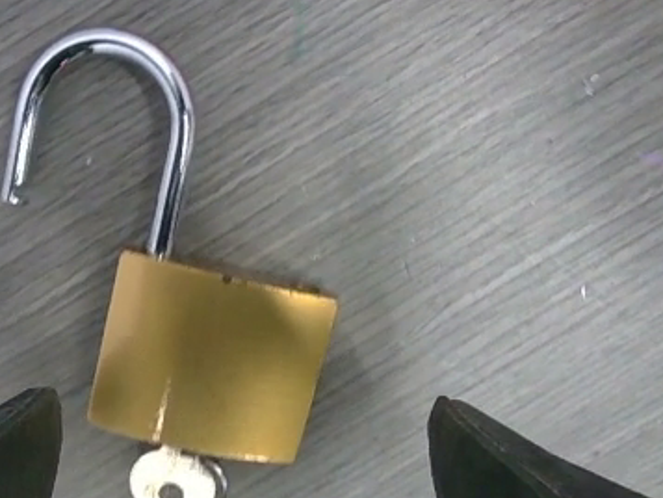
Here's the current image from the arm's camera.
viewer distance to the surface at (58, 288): 15.8 cm
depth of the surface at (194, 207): 16.1 cm
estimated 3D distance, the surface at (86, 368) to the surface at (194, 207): 4.5 cm
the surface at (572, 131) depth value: 17.5 cm
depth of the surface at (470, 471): 12.0 cm
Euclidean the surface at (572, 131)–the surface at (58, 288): 12.2 cm
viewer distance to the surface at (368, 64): 16.4 cm
